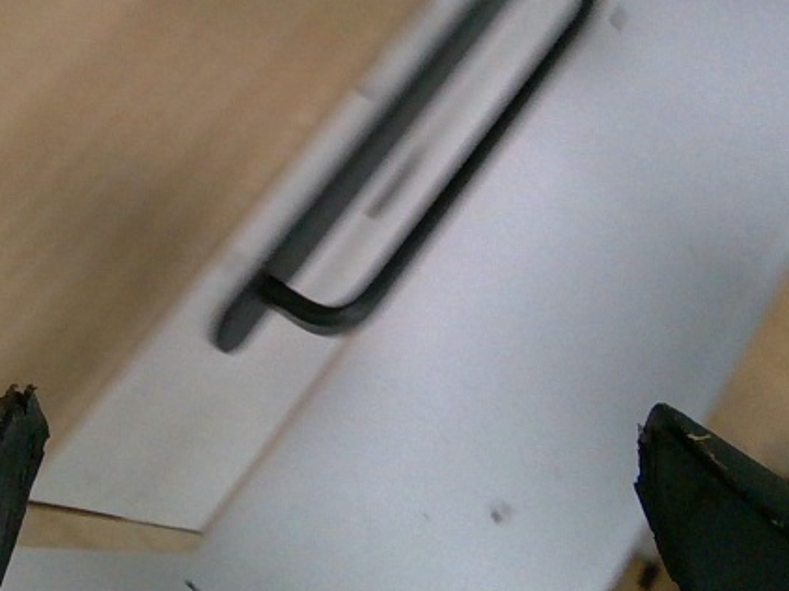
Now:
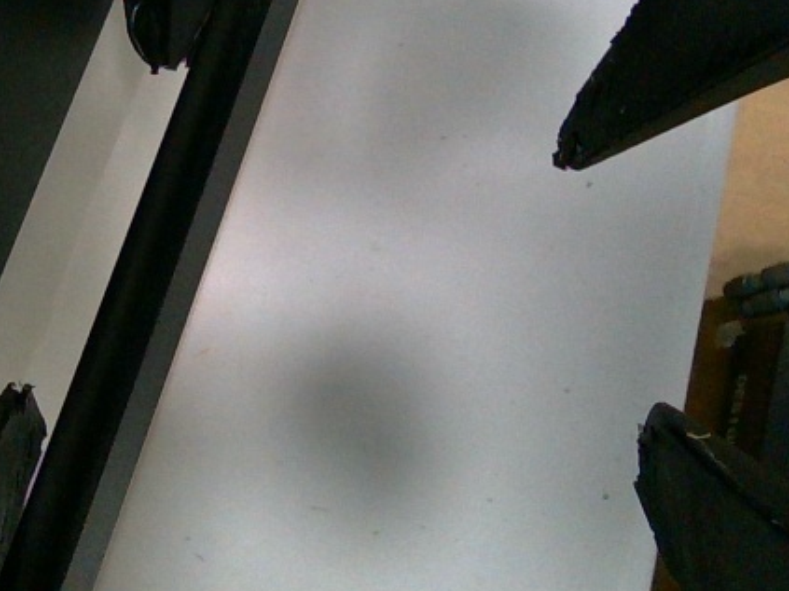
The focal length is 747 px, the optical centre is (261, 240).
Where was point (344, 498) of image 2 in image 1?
[484, 380]
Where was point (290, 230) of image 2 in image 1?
[495, 221]
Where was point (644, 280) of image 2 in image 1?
[712, 315]
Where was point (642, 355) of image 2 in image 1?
[697, 357]
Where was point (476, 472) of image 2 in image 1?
[571, 391]
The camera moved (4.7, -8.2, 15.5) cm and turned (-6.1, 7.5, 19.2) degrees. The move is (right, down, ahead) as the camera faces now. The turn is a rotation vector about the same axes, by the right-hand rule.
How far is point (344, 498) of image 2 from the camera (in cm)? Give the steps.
Same point in image 1: (484, 380)
Lens distortion: small
Corrected for the turn = (484, 380) rotated by (6.1, -7.5, -19.2) degrees = (400, 236)
Shift in y = 236 - 498 = -262 px
Pixels from centre = 236 - 240 = -4 px
Depth = (focal length * move down - pixels from centre * move ahead) / shift = (747 * (-8.2) - (-4) * 15.5) / (-262) = (-6125.4 - (-62)) / (-262) = -6063.4 / (-262) = 23.1 cm
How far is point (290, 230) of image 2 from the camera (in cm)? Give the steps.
Same point in image 1: (495, 221)
Lens distortion: small
Corrected for the turn = (495, 221) rotated by (6.1, -7.5, -19.2) degrees = (364, 85)
Shift in y = 85 - 230 = -145 px
Pixels from centre = 85 - 240 = -155 px
Depth = (focal length * move down - pixels from centre * move ahead) / shift = (747 * (-8.2) - (-155) * 15.5) / (-145) = (-6125.4 - (-2402.5)) / (-145) = -3722.9 / (-145) = 25.7 cm
